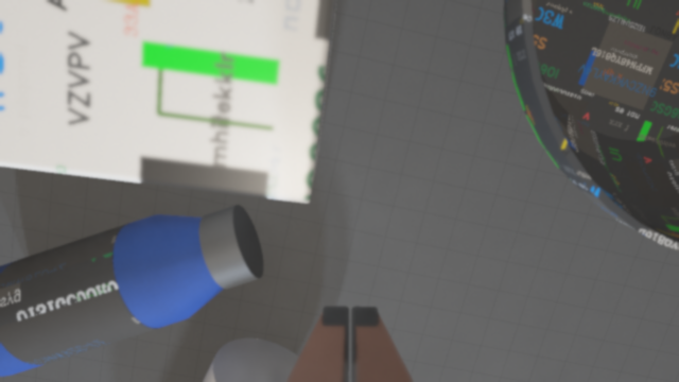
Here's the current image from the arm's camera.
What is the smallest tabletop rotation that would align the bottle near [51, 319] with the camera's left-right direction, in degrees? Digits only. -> 18
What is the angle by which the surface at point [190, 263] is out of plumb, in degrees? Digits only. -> 66
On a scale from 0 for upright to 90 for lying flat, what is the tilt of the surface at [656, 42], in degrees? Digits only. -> 90
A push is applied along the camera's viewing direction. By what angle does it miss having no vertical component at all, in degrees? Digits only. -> 78
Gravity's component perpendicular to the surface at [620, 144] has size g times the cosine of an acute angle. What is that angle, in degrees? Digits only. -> 47
